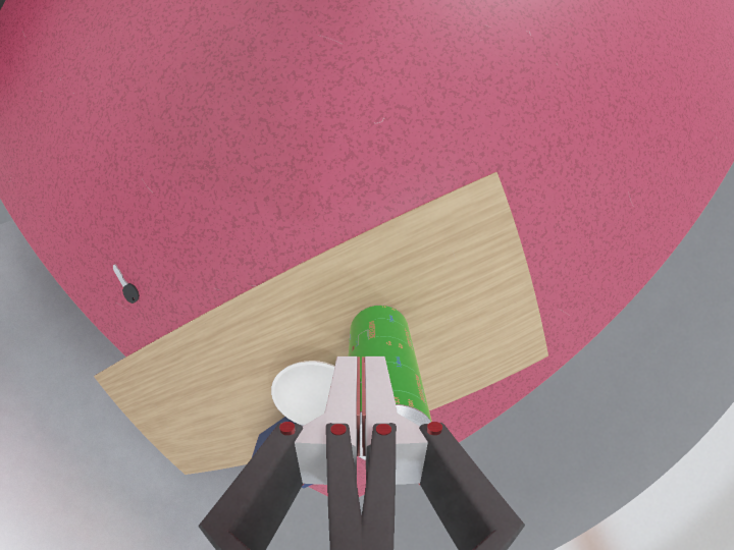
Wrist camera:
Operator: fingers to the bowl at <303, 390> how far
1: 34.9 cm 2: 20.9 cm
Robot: 2
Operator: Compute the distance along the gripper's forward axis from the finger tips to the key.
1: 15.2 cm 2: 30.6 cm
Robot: 1
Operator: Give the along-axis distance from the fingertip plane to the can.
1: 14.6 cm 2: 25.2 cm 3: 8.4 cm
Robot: 3
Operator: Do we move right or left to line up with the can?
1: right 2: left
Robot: 1
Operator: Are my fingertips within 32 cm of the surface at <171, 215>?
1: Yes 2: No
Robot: 1
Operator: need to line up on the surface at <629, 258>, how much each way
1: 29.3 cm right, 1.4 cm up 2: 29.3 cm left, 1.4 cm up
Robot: 1
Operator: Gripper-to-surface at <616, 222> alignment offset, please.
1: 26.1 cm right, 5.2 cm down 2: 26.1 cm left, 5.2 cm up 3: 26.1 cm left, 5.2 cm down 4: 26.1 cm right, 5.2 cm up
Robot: 4
